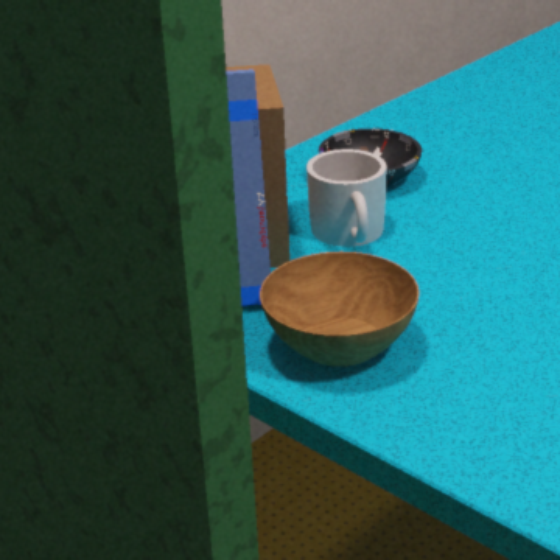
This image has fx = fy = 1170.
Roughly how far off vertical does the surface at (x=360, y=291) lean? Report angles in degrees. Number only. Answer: 36
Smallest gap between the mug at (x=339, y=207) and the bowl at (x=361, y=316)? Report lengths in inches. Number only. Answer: 2.6
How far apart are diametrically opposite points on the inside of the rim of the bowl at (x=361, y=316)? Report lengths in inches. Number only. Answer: 4.7
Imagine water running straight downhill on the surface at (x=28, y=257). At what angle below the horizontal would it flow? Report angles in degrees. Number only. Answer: 90
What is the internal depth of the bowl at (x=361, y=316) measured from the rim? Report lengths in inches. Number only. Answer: 1.8
